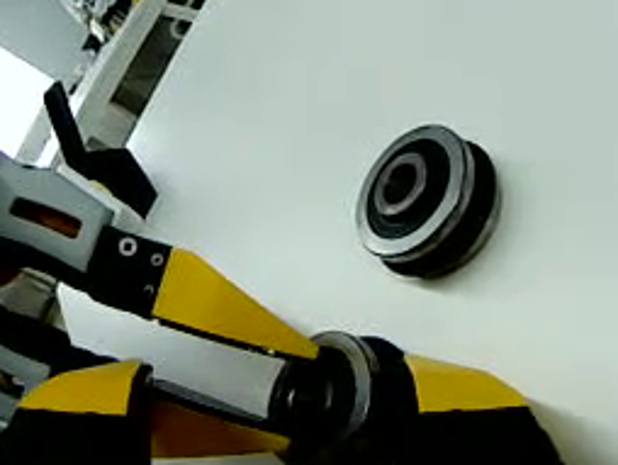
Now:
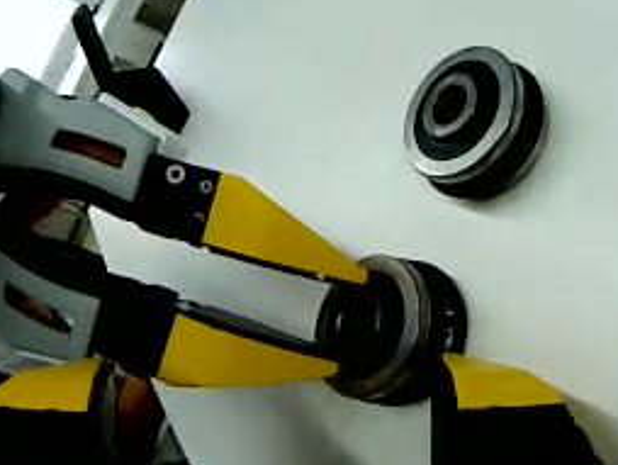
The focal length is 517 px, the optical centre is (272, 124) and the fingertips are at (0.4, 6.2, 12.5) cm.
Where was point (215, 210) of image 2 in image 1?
[165, 283]
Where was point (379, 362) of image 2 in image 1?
[330, 437]
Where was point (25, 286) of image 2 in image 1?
out of view
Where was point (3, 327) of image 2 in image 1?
out of view
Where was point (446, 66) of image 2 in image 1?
[398, 146]
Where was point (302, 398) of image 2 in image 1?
out of view
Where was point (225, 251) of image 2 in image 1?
[174, 324]
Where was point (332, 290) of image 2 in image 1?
[284, 367]
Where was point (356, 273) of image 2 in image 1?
[307, 349]
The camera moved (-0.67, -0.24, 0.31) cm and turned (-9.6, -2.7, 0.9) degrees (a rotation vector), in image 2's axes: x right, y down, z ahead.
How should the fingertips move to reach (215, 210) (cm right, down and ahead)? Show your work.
Match in image 1: (165, 283)
Lens distortion: too large to triangulate
Depth by eye ≈ 13.6 cm
Right of the camera = (x − centre x) × depth / focal length = (215 − 272) × 13.6 / 517 = -1.5 cm
Down from the camera = (y − centre y) × depth / focal length = (210 − 124) × 13.6 / 517 = 2.3 cm
From the fingertips = (right, down, depth) − fingertips = (-1.5, 2.3, 13.6) − (0.4, 6.2, 12.5) = (-1.9, -3.9, 1.1) cm
Is that point where the fingertips would close? no
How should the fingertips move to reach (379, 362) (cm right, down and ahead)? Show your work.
Match in image 1: (330, 437)
Lens distortion: too large to triangulate
Depth by eye ≈ 12.0 cm
Right of the camera ≈ 2.7 cm
Down from the camera ≈ 6.1 cm
From the fingertips = (right, down, depth) − fingertips = (2.7, 6.1, 12.0) − (0.4, 6.2, 12.5) = (2.3, -0.1, -0.5) cm
Is that point where the fingertips would close? maybe
